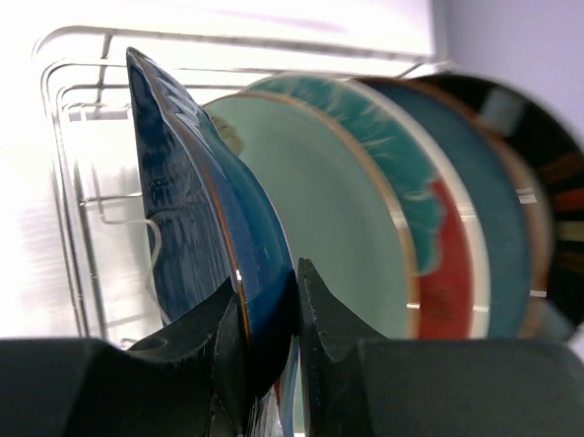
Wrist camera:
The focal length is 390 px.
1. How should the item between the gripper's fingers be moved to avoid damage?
Hold it firmly but gently and draw it straight out, without knocking its neighbours.
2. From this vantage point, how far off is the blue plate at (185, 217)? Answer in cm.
around 19.3 cm
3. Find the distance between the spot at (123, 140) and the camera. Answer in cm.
around 29.6 cm
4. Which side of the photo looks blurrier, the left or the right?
The right side looks blurrier.
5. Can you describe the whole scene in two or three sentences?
A dark gripper is at a dark blue plate with a brown rim, beside a row of other plates standing on edge. The others include pale green, teal, red and black colours, and a metal wire rack holds them. The background is white and pale lilac.
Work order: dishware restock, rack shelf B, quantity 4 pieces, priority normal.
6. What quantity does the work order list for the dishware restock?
4 pieces
